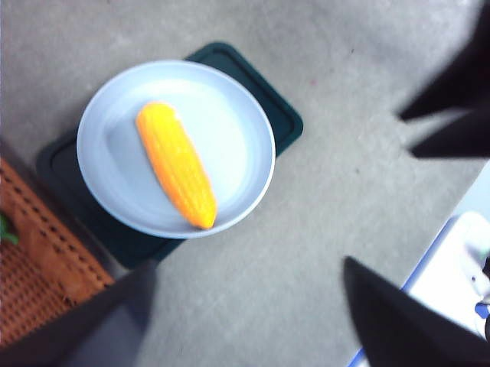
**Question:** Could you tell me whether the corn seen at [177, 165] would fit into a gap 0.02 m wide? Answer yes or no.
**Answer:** No.

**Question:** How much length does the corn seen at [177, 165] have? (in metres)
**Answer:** 0.148 m.

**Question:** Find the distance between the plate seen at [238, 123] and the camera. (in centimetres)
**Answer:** 41.4 cm.

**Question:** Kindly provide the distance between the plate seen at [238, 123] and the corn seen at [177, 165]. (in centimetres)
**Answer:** 10.3 cm.

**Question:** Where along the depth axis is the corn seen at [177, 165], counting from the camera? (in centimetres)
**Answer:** 34.9 cm.

